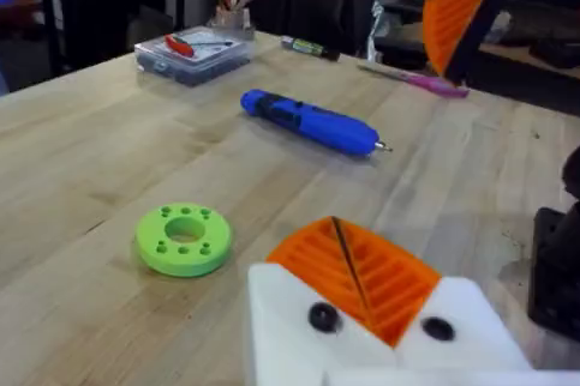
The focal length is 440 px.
To fit around the round green disc, the fingers should spread 8.6cm.
Relative to the camera, the round green disc sits at a depth of 42.9cm.
